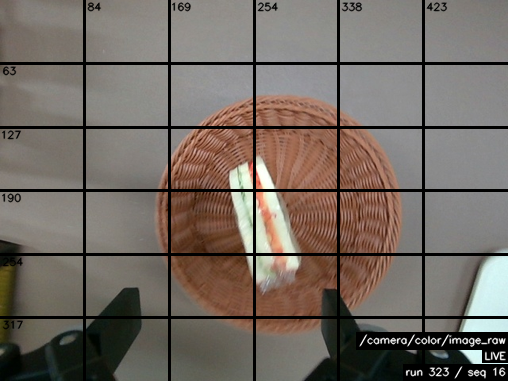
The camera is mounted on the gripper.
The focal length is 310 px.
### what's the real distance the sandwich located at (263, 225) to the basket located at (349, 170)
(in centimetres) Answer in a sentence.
The direct distance between the sandwich located at (263, 225) and the basket located at (349, 170) works out to 14.6 centimetres.

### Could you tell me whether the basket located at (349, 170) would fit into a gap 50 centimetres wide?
Yes

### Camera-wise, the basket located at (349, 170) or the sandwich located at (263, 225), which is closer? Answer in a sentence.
Measured from the camera, the closer of the basket located at (349, 170) and the sandwich located at (263, 225) is the sandwich.

